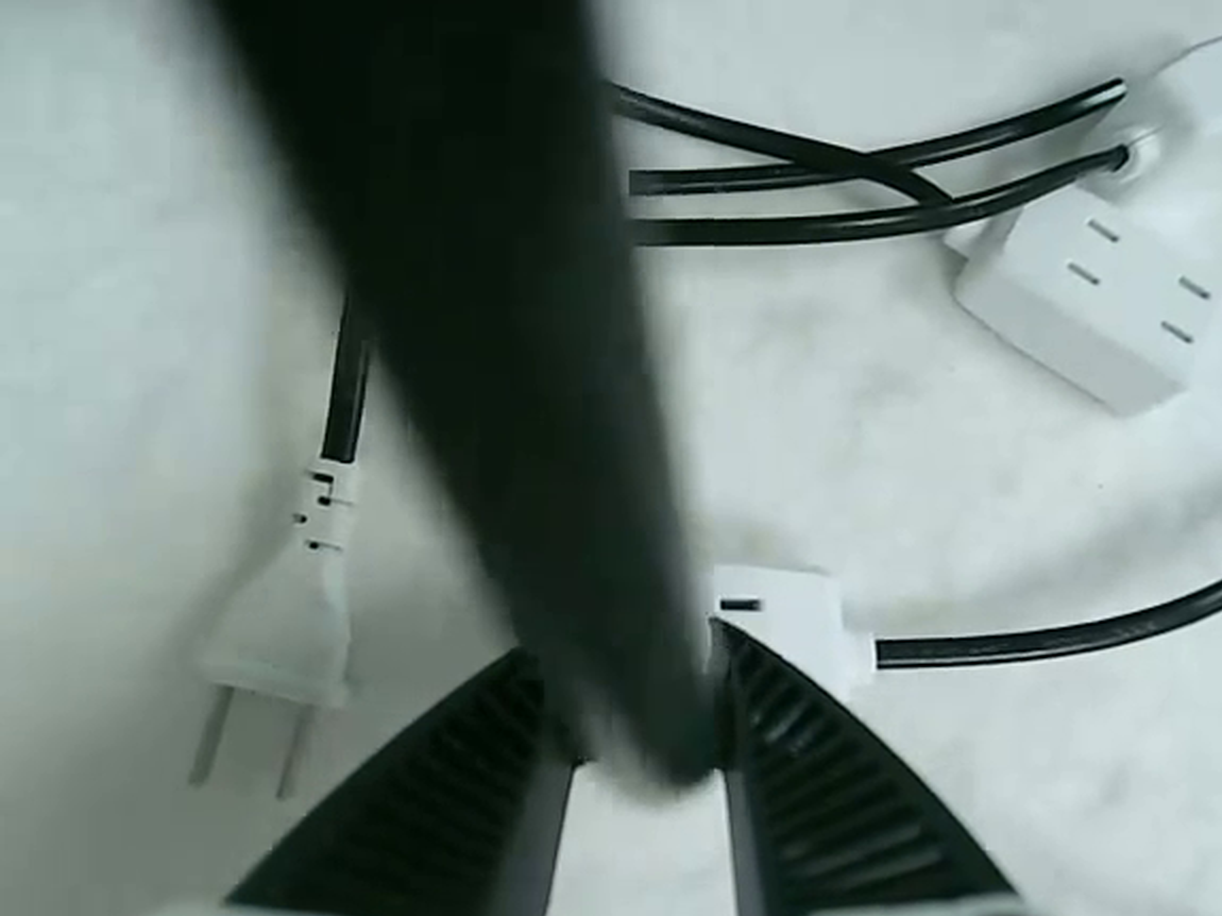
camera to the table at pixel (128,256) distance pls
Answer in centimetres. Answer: roughly 17.8 centimetres
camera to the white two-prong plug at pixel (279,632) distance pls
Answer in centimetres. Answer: roughly 15.8 centimetres
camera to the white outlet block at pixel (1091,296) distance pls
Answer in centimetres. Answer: roughly 19.1 centimetres
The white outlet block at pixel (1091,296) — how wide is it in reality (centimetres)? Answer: roughly 3.4 centimetres
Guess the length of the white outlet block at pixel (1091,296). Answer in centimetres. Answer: roughly 4.9 centimetres
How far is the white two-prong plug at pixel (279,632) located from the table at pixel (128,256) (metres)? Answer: roughly 0.078 metres
